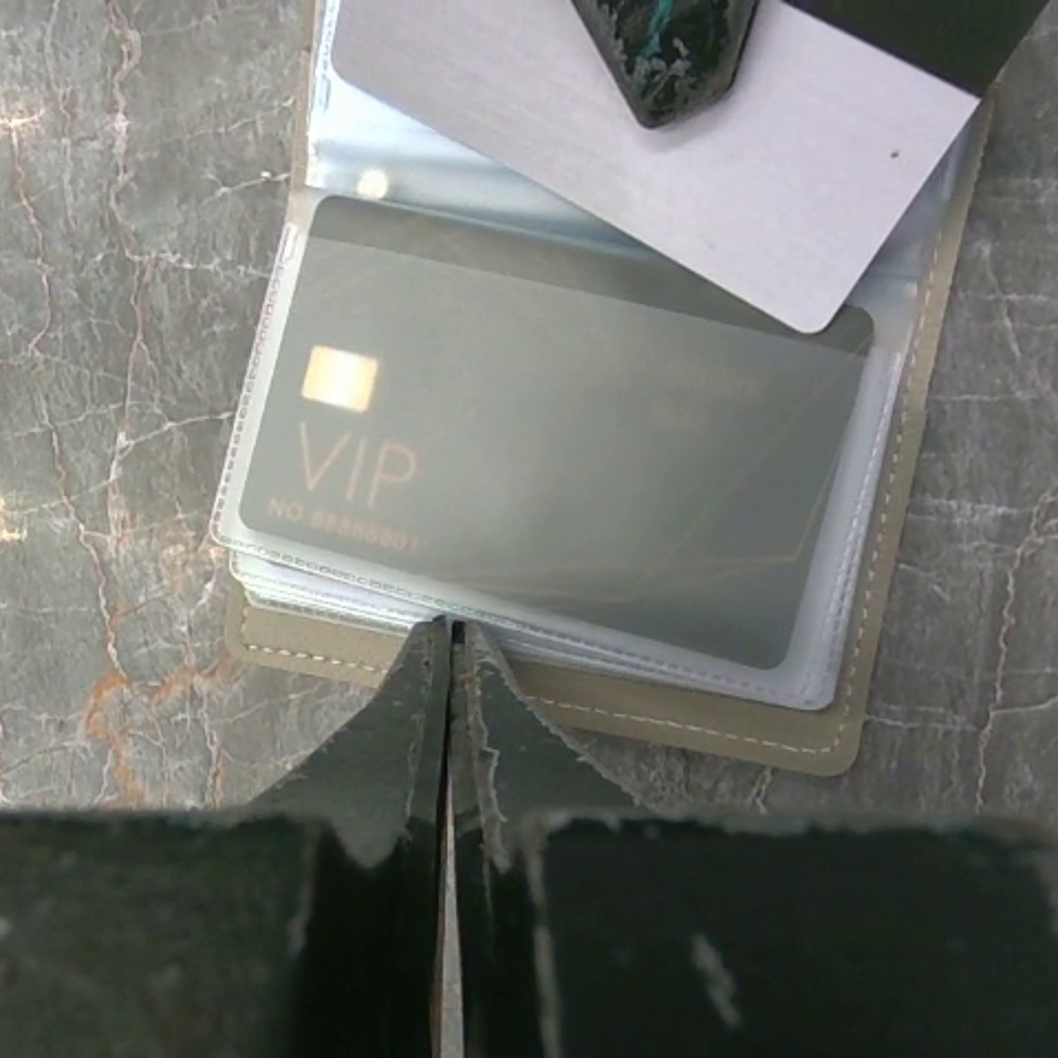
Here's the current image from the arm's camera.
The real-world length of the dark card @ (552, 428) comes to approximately 8.4 centimetres.
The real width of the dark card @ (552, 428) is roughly 5.3 centimetres.
